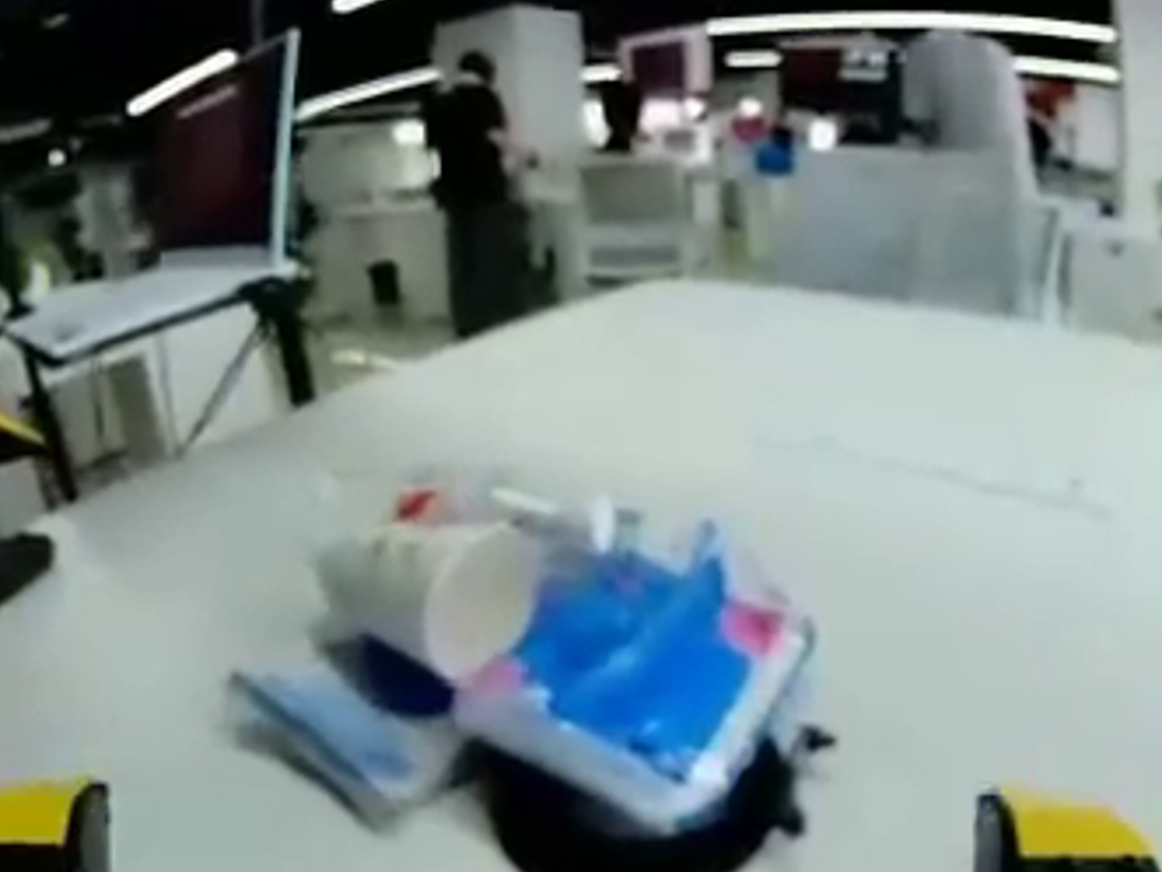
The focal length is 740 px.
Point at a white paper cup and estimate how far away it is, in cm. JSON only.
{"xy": [439, 590], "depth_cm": 29.3}
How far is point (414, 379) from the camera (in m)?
0.801
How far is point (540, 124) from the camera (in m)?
4.963
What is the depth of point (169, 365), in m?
1.891
